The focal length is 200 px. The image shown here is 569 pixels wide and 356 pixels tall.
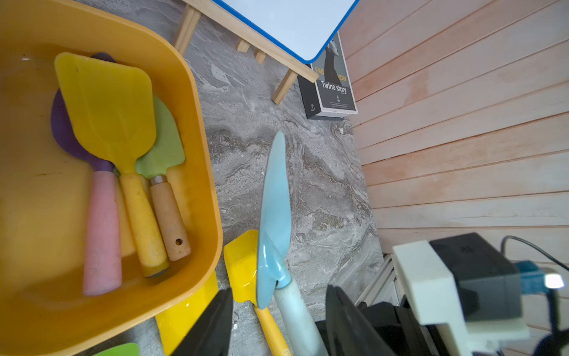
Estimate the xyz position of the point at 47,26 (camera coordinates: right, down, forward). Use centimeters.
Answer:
(-19.2, -12.1, 16.5)

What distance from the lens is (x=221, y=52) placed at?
32.2 centimetres

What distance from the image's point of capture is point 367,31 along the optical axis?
0.571m

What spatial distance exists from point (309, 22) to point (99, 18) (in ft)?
0.774

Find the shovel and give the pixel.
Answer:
(274, 203)

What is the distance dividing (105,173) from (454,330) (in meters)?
0.280

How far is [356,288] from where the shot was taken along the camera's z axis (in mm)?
481

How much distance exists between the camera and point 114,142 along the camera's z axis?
0.645 ft

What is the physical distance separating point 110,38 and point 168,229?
180 mm

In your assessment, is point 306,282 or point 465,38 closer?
point 306,282

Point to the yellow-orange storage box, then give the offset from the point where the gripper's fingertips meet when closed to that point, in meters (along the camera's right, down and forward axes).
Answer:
(203, 172), offset (-0.082, -0.060, 0.120)

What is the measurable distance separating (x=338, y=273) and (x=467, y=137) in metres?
0.429

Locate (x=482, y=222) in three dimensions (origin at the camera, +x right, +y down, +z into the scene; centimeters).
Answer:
(49.4, 9.1, 48.2)

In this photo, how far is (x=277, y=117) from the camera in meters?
0.389

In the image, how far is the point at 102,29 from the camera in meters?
0.180

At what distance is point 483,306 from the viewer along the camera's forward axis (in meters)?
0.093

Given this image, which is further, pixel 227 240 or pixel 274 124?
pixel 274 124

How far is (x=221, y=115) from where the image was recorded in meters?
0.306

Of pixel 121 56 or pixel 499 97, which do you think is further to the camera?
pixel 499 97
